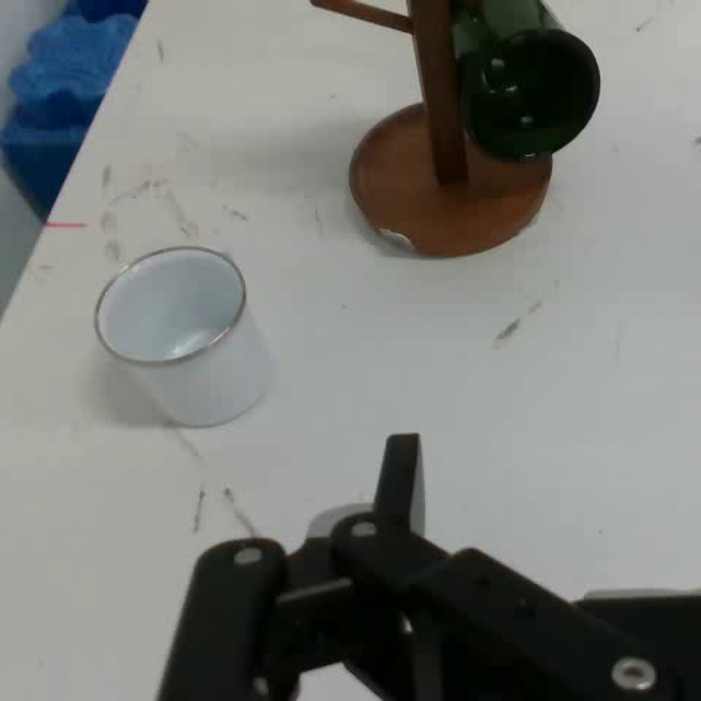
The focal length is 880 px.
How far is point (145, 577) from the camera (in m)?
0.494
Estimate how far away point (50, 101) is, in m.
0.784
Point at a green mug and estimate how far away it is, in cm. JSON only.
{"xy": [525, 81], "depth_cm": 56.8}
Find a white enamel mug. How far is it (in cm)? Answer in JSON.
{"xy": [183, 336], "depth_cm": 58.6}
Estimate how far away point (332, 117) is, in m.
0.696
